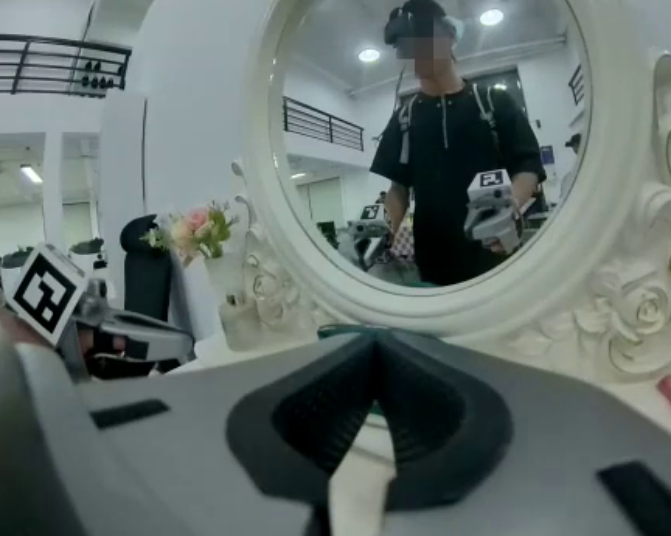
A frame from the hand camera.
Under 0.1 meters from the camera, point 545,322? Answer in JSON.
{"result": false}

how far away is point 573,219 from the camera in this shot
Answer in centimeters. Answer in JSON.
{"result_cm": 14.2}

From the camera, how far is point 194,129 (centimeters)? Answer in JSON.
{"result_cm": 56.5}

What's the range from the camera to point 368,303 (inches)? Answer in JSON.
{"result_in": 11.5}

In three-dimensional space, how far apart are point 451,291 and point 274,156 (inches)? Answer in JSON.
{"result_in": 13.6}

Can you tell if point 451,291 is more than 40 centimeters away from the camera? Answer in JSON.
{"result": false}

